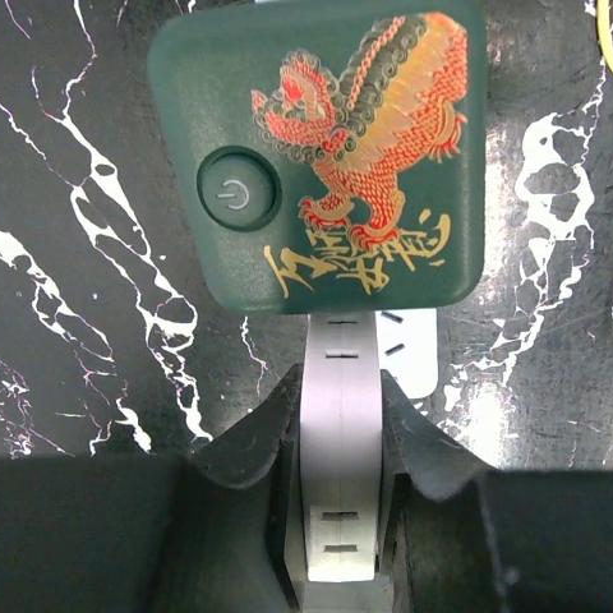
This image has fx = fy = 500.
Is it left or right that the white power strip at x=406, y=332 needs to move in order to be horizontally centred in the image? Left
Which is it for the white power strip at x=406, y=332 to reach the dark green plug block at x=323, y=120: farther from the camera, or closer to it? Closer
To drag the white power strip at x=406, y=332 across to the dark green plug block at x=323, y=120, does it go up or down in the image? Up
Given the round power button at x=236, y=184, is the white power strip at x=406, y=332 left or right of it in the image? Right
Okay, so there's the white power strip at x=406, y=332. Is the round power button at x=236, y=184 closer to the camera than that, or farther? Closer
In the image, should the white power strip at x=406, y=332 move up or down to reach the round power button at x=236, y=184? Up
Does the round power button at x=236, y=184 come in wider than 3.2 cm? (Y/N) N
